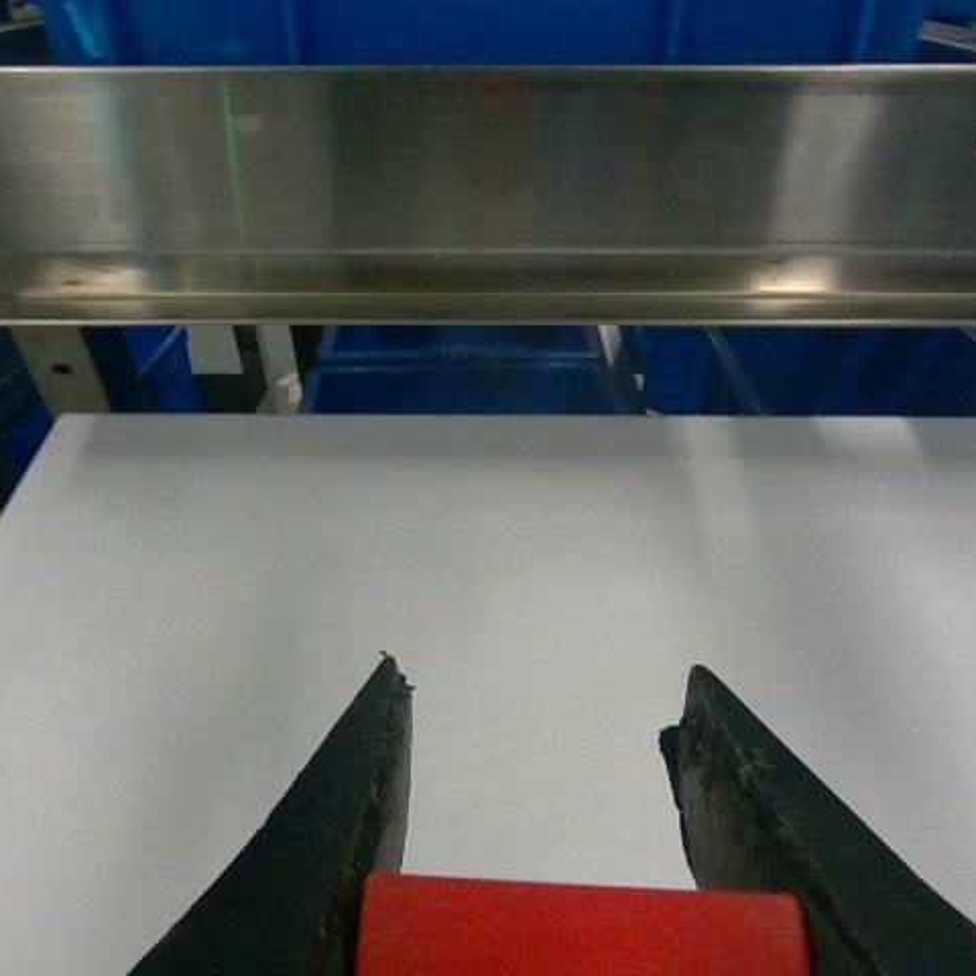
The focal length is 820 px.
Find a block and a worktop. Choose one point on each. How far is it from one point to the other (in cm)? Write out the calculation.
Block: pixel (584, 928), depth ≈ 6.2 cm
Worktop: pixel (472, 570), depth ≈ 36.0 cm
Gap in the image plane ≈ 0.8 cm
Depth gap = 36.0 − 6.2 = 29.8 cm
Total distance = √(gap in the image plane² + depth gap²) = √(0.8² + 29.8²) = 29.8 cm
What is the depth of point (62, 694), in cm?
31.7
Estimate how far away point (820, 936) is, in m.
0.064
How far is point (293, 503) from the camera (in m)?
0.392
